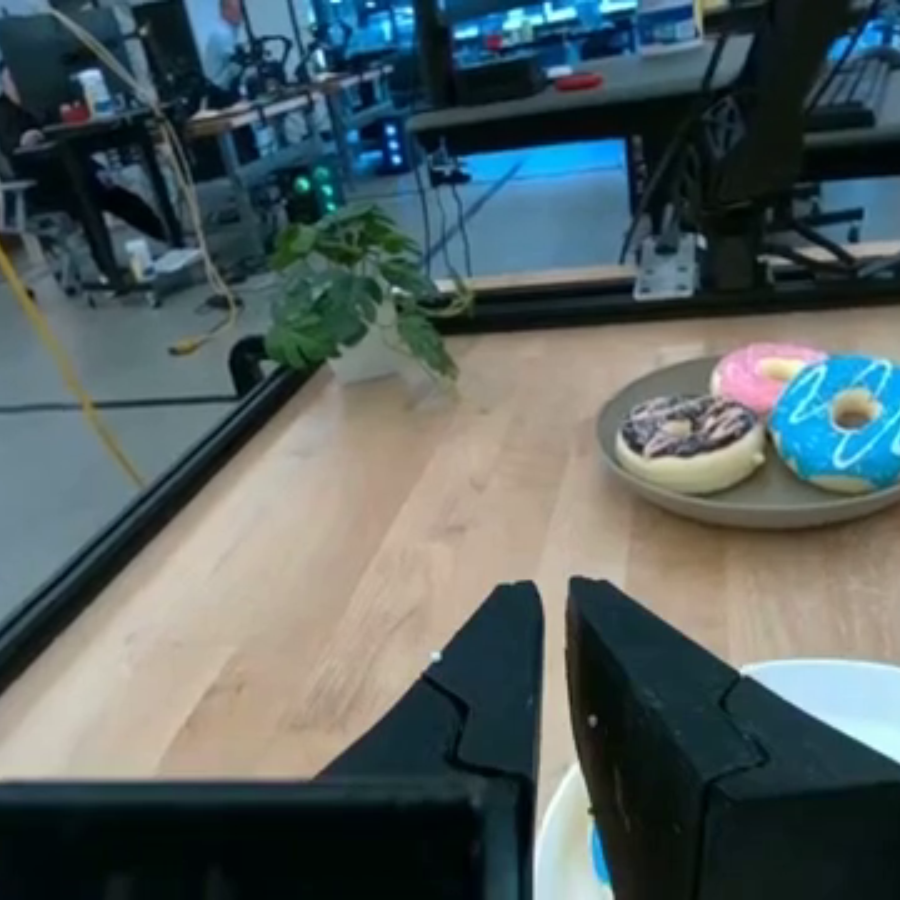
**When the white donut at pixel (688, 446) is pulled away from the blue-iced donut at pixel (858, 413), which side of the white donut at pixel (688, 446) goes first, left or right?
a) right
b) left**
b

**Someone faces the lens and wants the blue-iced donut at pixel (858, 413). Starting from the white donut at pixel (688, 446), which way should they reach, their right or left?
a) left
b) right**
a

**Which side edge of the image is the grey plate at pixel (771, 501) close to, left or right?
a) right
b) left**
a

